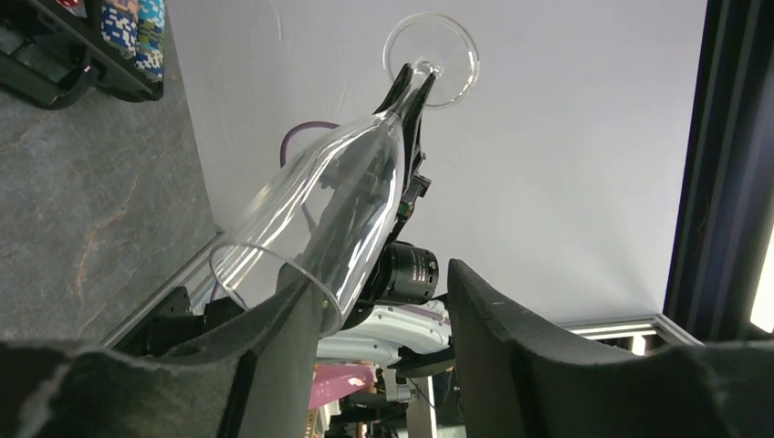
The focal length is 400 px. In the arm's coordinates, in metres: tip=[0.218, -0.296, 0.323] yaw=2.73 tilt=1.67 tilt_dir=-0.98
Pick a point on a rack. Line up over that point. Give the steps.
Rack: at (66, 34)
Where the gripper would land: left of the picture
Offset right in the picture ≈ -0.239 m, ignoring height (the point only appears right of the landing spot because of the viewpoint)
Offset up in the picture ≈ 0.173 m
Picture right, in the arm's axes = (cos(yaw), sin(yaw)) = (cos(2.73), sin(2.73)) = (-0.916, 0.400)
Picture up, in the arm's axes = (-sin(yaw), cos(yaw)) = (-0.400, -0.916)
Move = offset right × picture right + offset up × picture up = -0.239 × (-0.916, 0.400) + 0.173 × (-0.400, -0.916) = (0.150, -0.254) m
Goal = tip + move = (0.218, -0.296) + (0.150, -0.254) = (0.368, -0.550) m
Length of the move = √(0.150² + (-0.254)²) = 0.295 m
Lined up before moving (within 0.02 m)? 0.295 ≥ 0.02, so no
